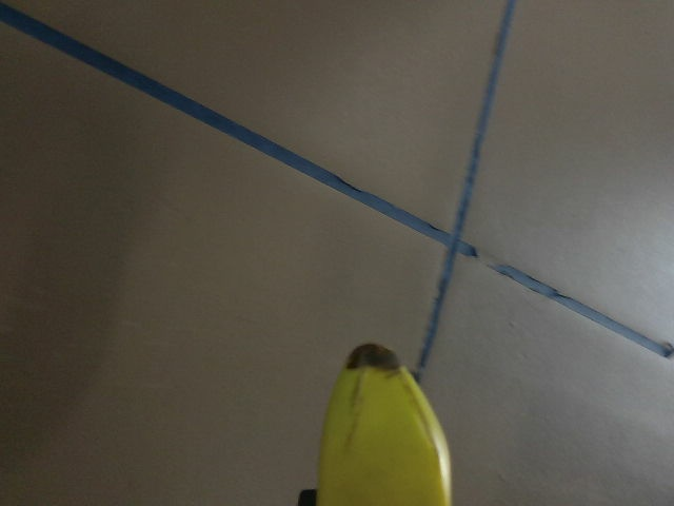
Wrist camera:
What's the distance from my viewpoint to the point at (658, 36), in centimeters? 53.9 cm
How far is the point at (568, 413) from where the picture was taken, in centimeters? 45.1 cm
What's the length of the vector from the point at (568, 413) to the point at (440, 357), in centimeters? 15.7 cm
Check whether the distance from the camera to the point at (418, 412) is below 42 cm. yes
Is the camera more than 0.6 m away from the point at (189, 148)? no
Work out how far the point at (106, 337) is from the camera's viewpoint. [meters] 0.287 m
